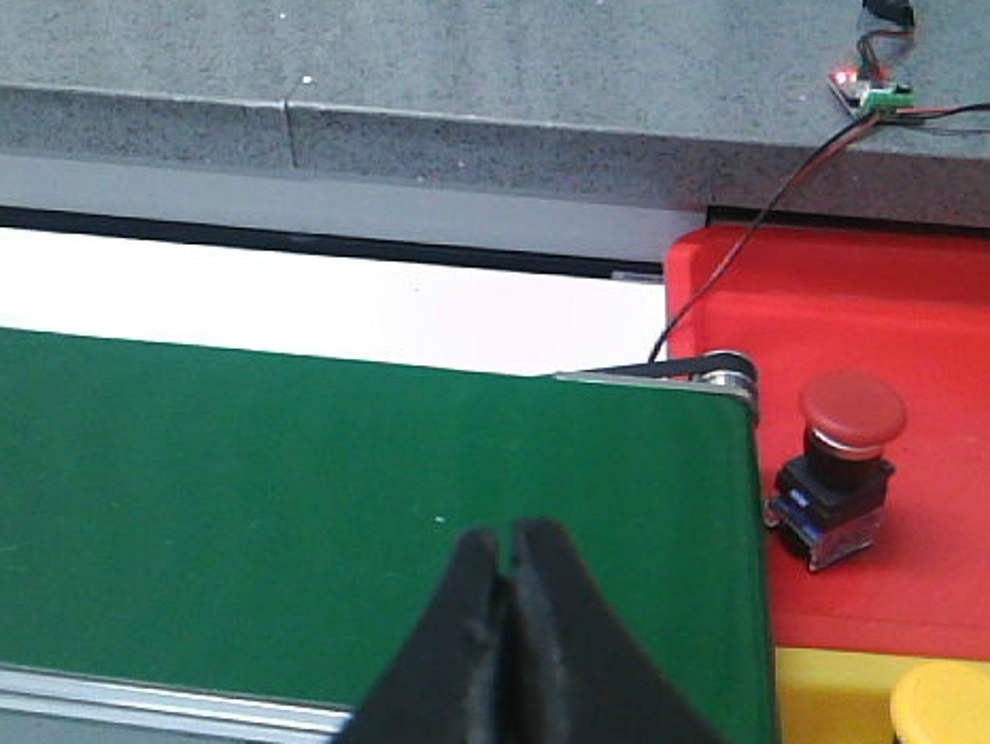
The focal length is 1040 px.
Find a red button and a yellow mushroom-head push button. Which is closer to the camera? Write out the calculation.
Red button: pixel (852, 409), depth: about 38.3 cm
Yellow mushroom-head push button: pixel (965, 734), depth: about 28.2 cm
Compare the depths: 28.2 < 38.3
Closer to the camera: yellow mushroom-head push button
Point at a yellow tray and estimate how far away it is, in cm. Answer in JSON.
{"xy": [833, 691], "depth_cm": 34.8}
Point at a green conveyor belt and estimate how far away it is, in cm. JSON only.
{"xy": [205, 517], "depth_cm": 35.1}
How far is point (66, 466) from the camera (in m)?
0.368
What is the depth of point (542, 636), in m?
0.088
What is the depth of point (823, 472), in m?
0.397
